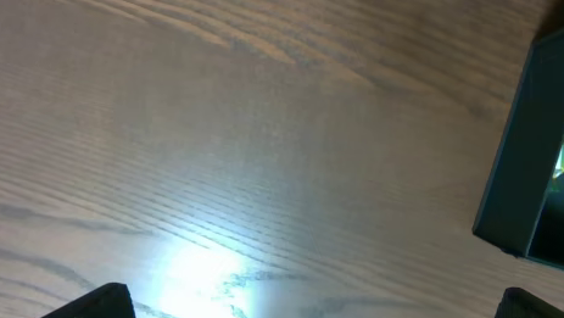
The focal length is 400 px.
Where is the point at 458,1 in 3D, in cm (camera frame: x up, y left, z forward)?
(14.1, -15.8, 34.4)

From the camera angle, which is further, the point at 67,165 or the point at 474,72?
the point at 67,165

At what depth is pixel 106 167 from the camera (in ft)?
1.21

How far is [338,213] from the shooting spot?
1.168ft

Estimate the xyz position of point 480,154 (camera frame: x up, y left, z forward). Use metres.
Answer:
(0.004, -0.180, 0.346)

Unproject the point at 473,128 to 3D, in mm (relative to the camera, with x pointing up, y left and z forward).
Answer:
(28, -173, 346)

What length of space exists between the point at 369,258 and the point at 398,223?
0.137ft

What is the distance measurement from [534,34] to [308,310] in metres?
0.32

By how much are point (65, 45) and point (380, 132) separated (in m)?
0.29

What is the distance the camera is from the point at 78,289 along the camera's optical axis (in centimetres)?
37.4

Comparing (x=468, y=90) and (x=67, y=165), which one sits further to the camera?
(x=67, y=165)

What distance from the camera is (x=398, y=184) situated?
352 millimetres

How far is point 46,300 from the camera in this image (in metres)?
0.38

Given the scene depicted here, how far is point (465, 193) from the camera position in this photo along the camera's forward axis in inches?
13.69

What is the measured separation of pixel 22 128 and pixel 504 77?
1.437 feet

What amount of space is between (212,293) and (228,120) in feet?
0.52

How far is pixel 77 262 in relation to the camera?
0.37 m

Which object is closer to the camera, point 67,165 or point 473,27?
point 473,27

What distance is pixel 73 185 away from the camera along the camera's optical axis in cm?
37.1

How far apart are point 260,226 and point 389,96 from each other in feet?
0.54

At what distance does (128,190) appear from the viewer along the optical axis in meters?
0.37
